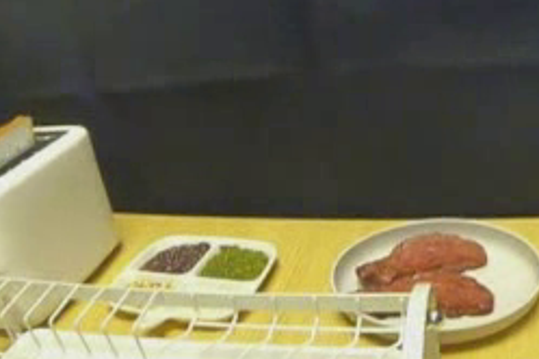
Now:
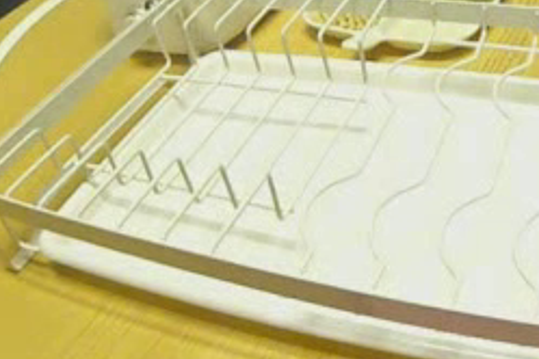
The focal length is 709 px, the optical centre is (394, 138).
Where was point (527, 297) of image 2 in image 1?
out of view
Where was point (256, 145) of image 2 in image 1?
out of view
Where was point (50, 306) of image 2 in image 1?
out of view
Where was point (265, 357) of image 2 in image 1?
out of view
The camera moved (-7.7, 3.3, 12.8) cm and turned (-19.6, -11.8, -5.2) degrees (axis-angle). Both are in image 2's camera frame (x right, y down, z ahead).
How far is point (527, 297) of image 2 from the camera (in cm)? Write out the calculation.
In image 1: out of view, so can't triangulate
Depth by eye ~ 33.1 cm
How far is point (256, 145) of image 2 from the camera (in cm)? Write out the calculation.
In image 1: out of view, so can't triangulate
Depth by eye ~ 44.9 cm
